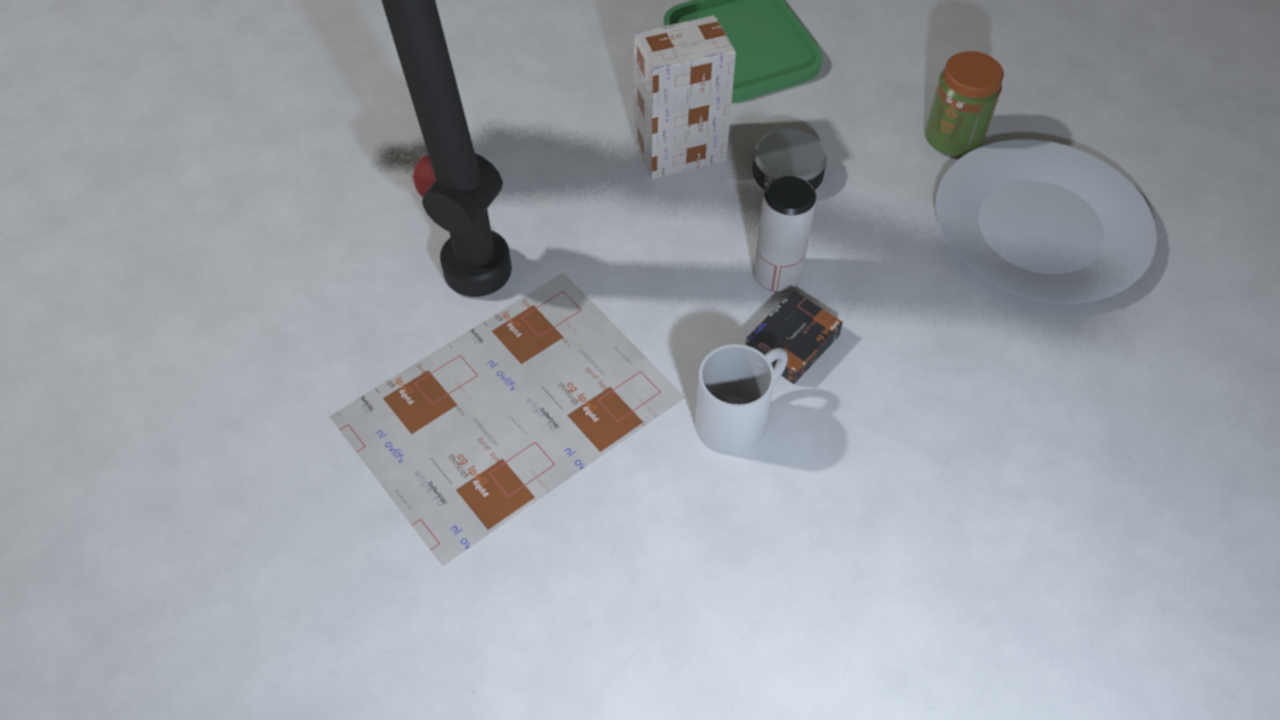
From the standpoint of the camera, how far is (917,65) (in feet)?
4.682

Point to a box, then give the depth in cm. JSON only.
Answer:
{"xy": [682, 95], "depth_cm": 122.2}

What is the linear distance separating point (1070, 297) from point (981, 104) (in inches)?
9.59

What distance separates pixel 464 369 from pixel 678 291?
0.814ft

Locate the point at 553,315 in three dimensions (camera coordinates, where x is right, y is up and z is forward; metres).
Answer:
(-0.094, 0.048, 1.205)

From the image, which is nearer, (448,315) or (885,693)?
(885,693)

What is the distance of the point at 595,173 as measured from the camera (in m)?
1.322

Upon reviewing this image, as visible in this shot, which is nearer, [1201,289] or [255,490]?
[255,490]

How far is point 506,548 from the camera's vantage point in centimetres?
105.2

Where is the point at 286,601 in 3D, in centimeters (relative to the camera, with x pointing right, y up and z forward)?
(-32.4, -22.2, 102.3)

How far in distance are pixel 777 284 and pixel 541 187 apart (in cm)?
30.9

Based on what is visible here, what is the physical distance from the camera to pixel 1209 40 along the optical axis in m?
1.454

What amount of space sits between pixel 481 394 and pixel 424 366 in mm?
71

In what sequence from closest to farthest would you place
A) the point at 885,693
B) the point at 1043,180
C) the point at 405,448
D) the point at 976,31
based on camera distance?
1. the point at 885,693
2. the point at 405,448
3. the point at 1043,180
4. the point at 976,31

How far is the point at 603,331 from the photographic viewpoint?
3.913 feet

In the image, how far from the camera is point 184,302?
1215 millimetres

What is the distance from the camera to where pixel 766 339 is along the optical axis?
1154 millimetres

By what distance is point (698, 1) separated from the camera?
4.839 feet
